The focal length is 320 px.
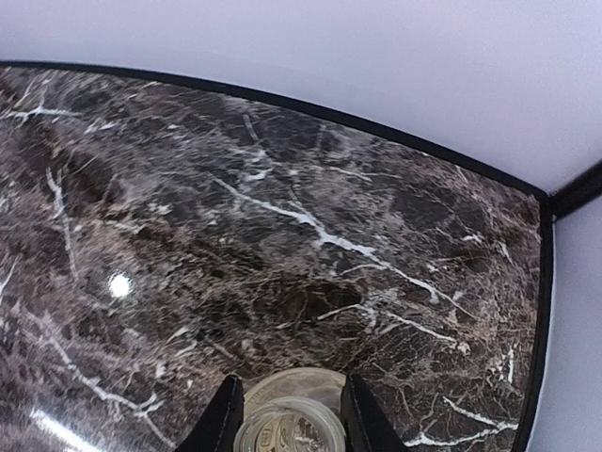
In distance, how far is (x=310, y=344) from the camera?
28.6 centimetres

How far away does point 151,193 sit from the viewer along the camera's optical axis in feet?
1.084

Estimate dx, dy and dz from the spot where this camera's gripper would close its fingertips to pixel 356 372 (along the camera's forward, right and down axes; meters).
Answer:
(0.183, 0.059, 0.084)

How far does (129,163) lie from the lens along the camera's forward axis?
342 millimetres

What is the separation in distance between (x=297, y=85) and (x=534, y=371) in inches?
18.08

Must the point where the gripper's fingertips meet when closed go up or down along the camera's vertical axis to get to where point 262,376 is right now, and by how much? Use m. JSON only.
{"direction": "down", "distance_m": 0.084}

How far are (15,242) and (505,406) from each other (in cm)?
60.9

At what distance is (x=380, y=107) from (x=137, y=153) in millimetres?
299

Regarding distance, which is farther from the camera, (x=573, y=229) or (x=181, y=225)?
(x=573, y=229)

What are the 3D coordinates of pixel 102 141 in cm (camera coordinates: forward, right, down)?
(35.2, -24.1, -10.8)

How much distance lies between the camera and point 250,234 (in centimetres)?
32.0

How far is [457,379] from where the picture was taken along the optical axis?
0.277 meters

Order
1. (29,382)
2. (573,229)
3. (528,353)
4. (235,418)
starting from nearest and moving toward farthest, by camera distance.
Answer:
(235,418) → (29,382) → (528,353) → (573,229)

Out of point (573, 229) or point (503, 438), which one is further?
point (573, 229)

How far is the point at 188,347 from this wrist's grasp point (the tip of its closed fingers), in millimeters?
217

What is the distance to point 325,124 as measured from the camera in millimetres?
374

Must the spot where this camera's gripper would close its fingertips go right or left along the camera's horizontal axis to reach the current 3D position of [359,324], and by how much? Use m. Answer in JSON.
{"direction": "right", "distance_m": 0.064}

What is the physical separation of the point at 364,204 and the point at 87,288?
1.019 feet

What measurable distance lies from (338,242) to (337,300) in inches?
2.32

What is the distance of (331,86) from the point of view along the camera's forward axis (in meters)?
0.364

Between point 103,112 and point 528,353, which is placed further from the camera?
point 103,112

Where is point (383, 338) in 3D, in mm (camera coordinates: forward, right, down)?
(290, 88, 107)

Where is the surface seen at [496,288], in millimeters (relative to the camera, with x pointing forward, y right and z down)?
(312, 232, 70)

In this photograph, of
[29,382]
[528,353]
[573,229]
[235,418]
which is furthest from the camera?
[573,229]

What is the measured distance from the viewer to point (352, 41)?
0.297 m

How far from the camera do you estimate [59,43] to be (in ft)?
1.274

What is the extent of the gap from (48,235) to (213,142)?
0.230 metres
